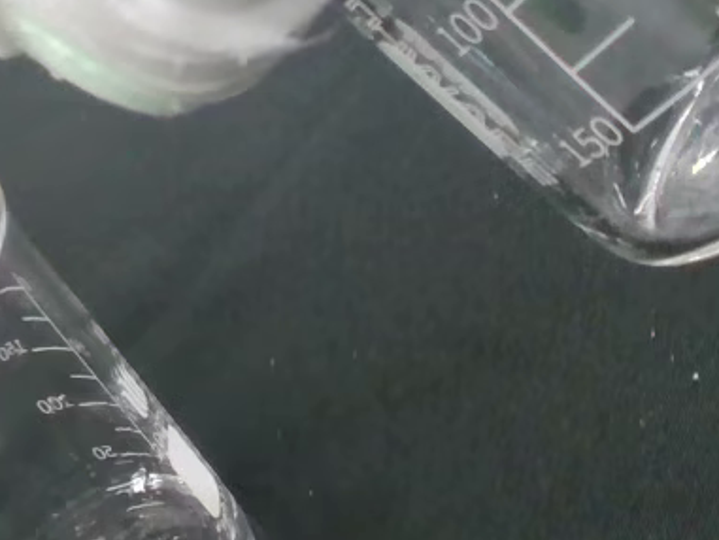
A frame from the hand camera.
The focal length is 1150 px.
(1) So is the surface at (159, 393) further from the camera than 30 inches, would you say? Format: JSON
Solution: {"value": false}
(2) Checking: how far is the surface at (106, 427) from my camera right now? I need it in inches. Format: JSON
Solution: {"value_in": 8.4}
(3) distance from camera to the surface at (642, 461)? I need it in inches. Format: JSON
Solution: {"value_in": 8.8}
